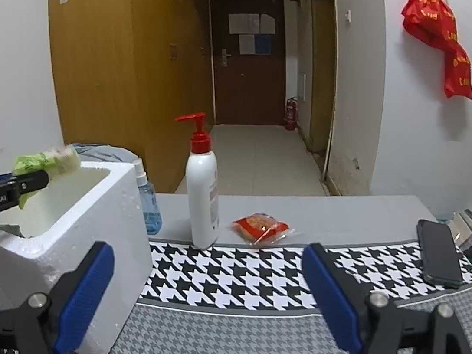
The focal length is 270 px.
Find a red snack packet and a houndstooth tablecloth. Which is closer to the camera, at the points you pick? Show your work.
Red snack packet: at (260, 226), depth ≈ 40.4 cm
Houndstooth tablecloth: at (250, 285), depth ≈ 32.5 cm
Depths: 32.5 < 40.4
Answer: houndstooth tablecloth
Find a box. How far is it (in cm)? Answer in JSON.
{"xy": [102, 224], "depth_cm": 23.5}
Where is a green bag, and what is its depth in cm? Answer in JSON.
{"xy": [46, 159], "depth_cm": 23.4}
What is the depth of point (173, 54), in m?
1.948
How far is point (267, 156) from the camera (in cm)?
274.1
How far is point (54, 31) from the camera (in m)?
1.266
